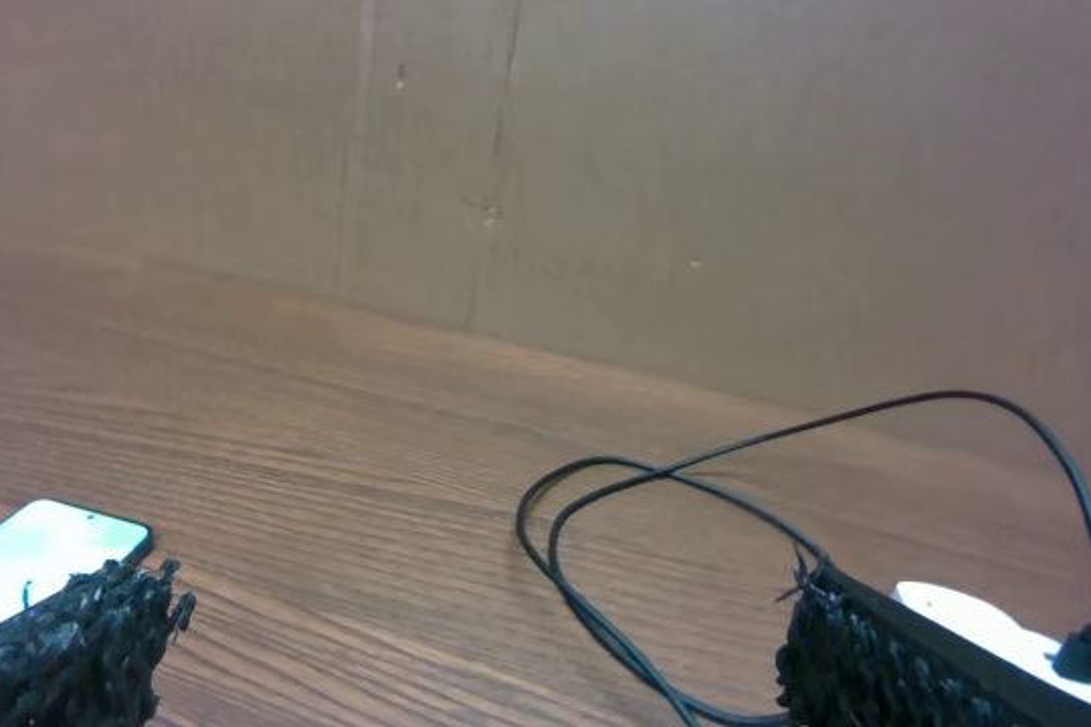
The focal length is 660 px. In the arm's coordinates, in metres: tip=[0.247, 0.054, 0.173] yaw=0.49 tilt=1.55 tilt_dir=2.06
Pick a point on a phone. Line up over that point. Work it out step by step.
Phone: at (55, 542)
Spot straight below the gripper: below the image
Gap right in the image ~ -0.195 m
Gap up in the image ~ 0.183 m
Image right, in the arm's axes = (cos(yaw), sin(yaw)) = (cos(0.49), sin(0.49)) = (0.882, 0.471)
Image up, in the arm's axes = (-sin(yaw), cos(yaw)) = (-0.471, 0.882)
Move = gap right * image right + gap up * image up = -0.195 * (0.882, 0.471) + 0.183 * (-0.471, 0.882) = (-0.258, 0.070) m
Goal = tip + move = (0.247, 0.054) + (-0.258, 0.070) = (-0.011, 0.124) m
Length of the move = sqrt((-0.258)**2 + 0.070**2) = 0.267 m
Already lined up (within 0.02 m)? 0.267 >= 0.02, so no
